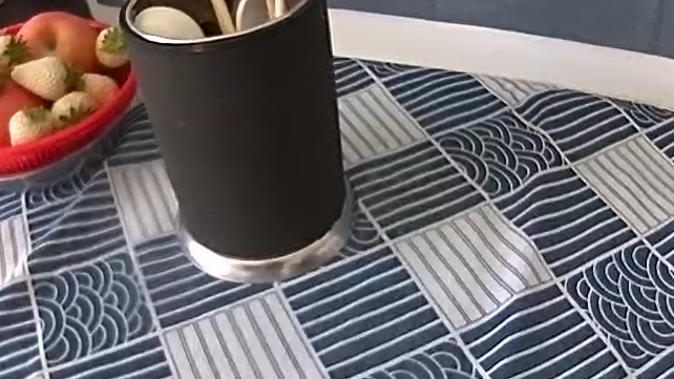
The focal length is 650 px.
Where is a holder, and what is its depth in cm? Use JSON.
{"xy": [248, 130], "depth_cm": 31.5}
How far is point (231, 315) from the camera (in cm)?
37.2
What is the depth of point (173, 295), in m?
0.389
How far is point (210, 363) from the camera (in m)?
0.352
